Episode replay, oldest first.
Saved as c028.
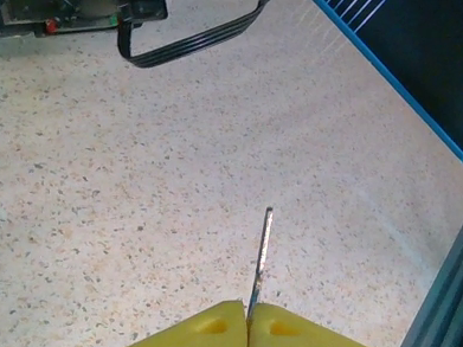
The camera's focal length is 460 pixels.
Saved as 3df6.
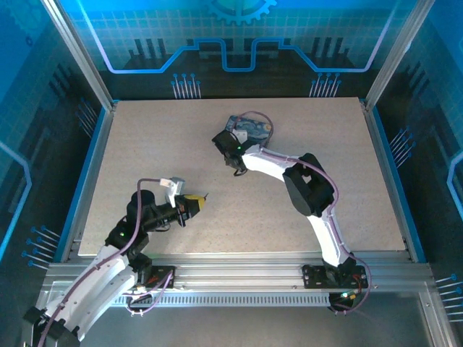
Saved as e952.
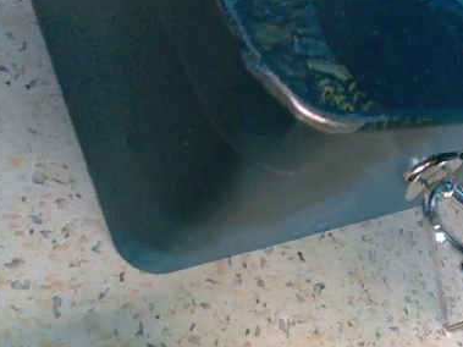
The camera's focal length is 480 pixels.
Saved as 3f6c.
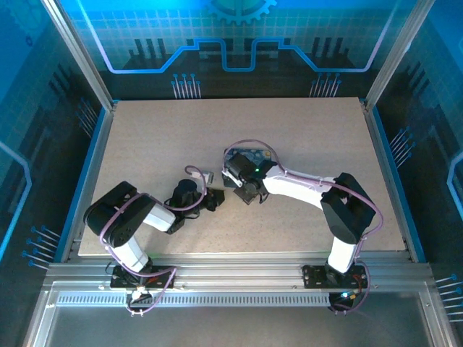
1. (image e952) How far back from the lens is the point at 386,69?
about 8.8 centimetres
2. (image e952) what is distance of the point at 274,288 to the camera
about 14.3 centimetres
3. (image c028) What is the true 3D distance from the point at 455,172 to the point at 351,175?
about 25.4 centimetres
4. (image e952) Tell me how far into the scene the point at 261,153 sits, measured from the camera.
about 8.0 centimetres
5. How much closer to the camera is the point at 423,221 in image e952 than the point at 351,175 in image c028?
28.9 centimetres
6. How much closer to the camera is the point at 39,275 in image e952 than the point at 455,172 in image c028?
53.8 centimetres
